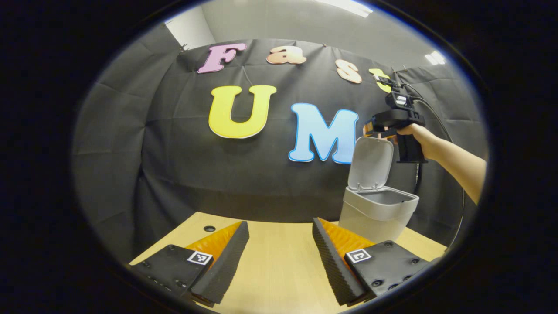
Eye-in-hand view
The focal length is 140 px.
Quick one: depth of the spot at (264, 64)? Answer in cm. Roughly 55.5 centimetres from the viewpoint.
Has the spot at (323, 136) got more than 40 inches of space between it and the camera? no
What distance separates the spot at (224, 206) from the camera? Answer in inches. The depth is 24.2 inches.
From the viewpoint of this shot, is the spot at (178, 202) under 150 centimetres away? yes
